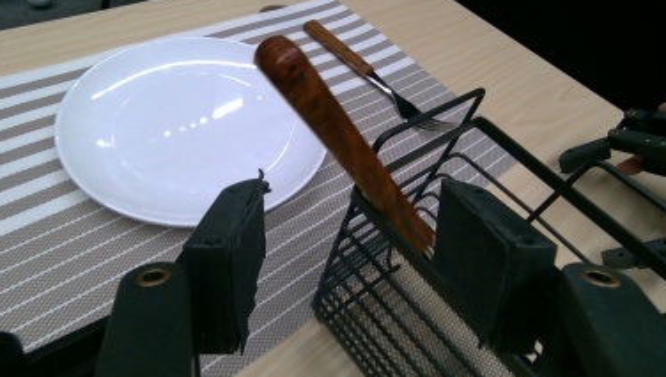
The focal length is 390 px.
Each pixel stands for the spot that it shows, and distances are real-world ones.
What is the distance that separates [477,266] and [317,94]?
5.3 centimetres

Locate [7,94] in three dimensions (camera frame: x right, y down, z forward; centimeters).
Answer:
(-25.6, -7.4, 29.3)

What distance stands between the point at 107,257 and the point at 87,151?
83 millimetres

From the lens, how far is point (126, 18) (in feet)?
1.24

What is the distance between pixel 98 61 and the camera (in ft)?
1.10

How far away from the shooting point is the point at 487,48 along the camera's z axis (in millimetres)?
467

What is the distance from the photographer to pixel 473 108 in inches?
6.57

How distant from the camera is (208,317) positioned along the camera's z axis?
76 mm

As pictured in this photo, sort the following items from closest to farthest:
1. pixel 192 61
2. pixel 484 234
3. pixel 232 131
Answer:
1. pixel 484 234
2. pixel 232 131
3. pixel 192 61

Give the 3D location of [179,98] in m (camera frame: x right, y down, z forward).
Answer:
(-0.128, -0.076, 0.318)

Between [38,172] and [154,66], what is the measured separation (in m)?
0.13

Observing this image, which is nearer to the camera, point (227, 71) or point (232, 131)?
point (232, 131)

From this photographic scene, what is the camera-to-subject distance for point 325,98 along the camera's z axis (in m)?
0.09

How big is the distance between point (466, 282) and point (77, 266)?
0.758 ft

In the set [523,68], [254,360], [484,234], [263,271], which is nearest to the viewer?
[484,234]

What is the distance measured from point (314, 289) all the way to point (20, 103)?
10.60 inches

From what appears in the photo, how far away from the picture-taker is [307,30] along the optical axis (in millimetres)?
414

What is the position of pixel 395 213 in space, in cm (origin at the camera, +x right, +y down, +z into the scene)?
(2.1, 0.8, 12.9)

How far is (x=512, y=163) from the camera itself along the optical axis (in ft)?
1.16

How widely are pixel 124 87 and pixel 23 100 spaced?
0.07 meters

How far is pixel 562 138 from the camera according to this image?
38.9 centimetres

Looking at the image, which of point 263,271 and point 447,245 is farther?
point 263,271

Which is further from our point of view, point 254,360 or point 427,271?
point 254,360
